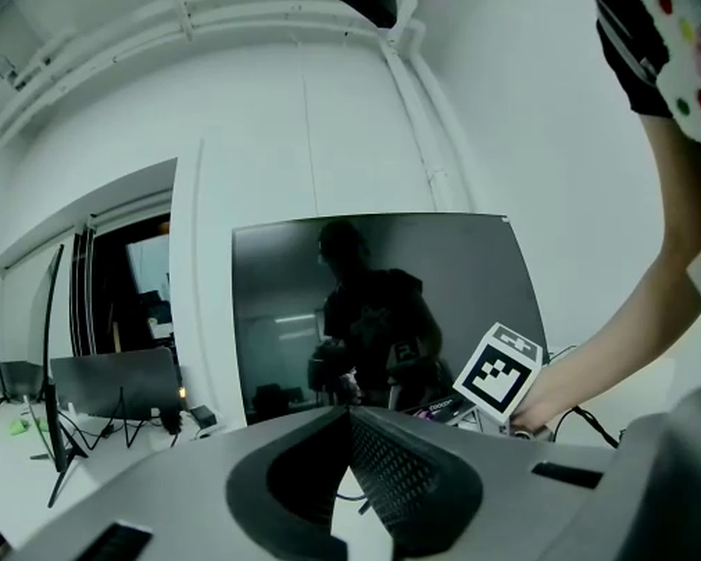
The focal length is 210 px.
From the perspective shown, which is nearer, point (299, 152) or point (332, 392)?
point (332, 392)

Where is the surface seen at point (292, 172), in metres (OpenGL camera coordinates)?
(-0.237, 0.445, -0.808)

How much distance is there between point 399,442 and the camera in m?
0.07

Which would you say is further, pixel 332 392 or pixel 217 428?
pixel 217 428

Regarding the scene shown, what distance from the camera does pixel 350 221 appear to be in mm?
389

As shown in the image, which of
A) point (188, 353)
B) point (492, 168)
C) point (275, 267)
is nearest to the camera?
point (275, 267)

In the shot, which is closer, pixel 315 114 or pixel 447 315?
pixel 447 315

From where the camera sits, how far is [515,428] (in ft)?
0.54

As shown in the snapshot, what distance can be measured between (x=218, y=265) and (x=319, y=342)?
1.964 ft

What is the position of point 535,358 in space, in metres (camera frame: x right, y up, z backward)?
(0.178, -0.071, -0.153)

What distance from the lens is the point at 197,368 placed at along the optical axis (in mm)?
604

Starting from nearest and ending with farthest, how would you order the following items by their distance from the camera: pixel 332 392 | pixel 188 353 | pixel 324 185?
pixel 332 392 < pixel 188 353 < pixel 324 185

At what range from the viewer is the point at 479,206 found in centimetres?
86.1

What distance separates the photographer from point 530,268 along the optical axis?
0.82 metres

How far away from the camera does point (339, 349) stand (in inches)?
12.38

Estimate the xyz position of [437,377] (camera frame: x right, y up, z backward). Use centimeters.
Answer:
(15.0, -16.3, -31.9)

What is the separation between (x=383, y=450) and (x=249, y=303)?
1.014 ft

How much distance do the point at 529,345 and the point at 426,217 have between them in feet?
1.03

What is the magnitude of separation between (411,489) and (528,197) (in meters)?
1.22

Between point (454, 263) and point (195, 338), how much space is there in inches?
32.40

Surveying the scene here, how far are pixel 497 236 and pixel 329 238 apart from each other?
15.31 inches

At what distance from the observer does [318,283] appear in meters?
0.35

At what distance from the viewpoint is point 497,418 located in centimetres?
15.3
